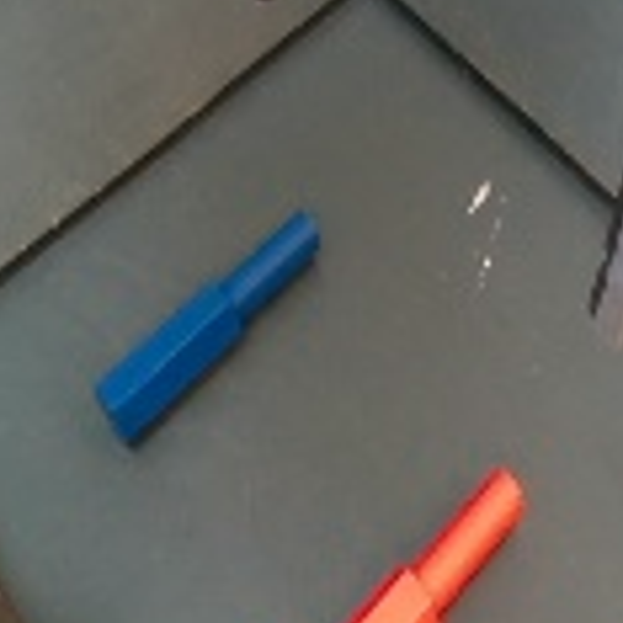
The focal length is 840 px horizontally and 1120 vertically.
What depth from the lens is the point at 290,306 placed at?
35.3 cm

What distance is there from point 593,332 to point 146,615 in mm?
191

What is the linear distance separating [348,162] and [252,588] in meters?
0.155

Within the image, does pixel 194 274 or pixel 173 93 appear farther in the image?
pixel 173 93

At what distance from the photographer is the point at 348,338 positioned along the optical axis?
34.3 cm

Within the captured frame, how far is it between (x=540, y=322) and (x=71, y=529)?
19.2 centimetres

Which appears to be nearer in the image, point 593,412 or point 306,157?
point 593,412

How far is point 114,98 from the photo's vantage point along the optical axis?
379 mm

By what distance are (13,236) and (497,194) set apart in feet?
0.691

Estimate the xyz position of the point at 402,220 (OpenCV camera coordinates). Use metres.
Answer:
(0.041, -0.030, 0.368)

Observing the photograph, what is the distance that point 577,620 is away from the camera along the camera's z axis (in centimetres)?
28.5

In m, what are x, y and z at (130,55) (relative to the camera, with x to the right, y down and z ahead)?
(-0.081, -0.086, 0.381)

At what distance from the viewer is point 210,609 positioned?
0.298 m

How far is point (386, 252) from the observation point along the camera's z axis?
1.182 ft

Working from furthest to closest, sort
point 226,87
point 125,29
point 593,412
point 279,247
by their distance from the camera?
point 226,87 → point 125,29 → point 279,247 → point 593,412

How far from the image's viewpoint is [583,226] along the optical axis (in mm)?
358

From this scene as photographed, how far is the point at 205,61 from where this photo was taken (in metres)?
0.397

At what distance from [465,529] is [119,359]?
5.93 inches

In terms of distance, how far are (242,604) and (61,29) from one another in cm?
20.0

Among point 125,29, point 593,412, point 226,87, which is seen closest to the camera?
point 593,412

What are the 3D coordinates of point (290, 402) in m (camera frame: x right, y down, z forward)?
(-0.008, 0.027, 0.332)

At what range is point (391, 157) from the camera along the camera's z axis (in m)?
0.385

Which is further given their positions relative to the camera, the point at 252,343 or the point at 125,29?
the point at 125,29
